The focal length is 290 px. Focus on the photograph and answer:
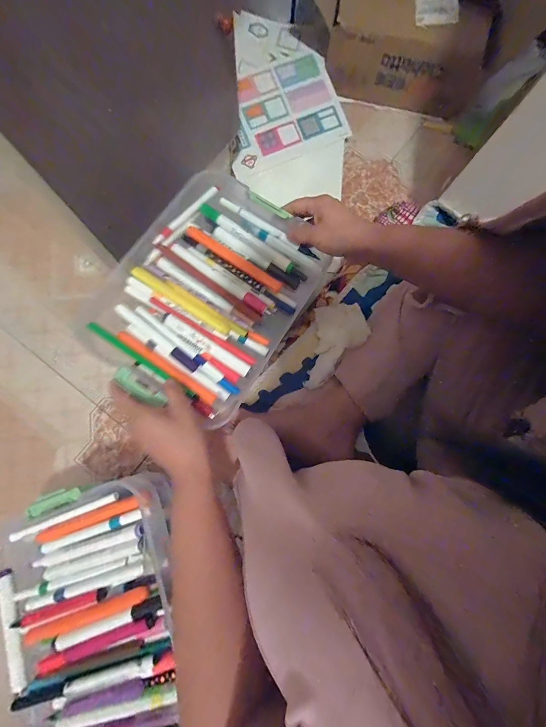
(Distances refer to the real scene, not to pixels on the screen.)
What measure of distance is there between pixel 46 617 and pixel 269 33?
101.3 centimetres

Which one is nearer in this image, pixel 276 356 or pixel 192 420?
pixel 192 420

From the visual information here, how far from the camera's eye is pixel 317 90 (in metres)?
0.582

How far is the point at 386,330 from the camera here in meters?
0.421

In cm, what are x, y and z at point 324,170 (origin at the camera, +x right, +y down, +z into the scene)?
(10.3, -38.7, 57.9)

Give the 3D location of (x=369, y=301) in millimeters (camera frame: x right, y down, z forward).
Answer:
(159, -102, 477)

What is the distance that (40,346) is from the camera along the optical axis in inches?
19.92

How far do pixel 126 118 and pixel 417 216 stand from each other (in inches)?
19.33

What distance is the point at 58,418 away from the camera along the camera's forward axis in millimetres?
486

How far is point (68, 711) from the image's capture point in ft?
1.031

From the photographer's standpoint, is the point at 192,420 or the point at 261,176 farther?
the point at 261,176

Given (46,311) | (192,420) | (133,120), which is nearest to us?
(192,420)

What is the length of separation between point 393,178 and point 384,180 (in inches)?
0.90

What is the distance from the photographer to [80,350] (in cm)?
50.6

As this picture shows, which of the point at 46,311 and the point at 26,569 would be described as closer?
the point at 26,569

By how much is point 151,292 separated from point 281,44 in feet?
1.995

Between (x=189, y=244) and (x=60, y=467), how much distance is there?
16.04 inches

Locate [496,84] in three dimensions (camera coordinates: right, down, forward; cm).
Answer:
(45.2, -56.3, 58.4)

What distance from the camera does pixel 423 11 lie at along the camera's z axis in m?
0.540

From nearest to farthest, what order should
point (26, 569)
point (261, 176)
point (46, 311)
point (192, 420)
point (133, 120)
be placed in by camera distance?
point (192, 420) < point (26, 569) < point (133, 120) < point (46, 311) < point (261, 176)

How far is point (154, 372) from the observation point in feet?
1.166

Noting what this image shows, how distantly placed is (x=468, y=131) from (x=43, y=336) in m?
0.950

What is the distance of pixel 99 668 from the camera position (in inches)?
12.61
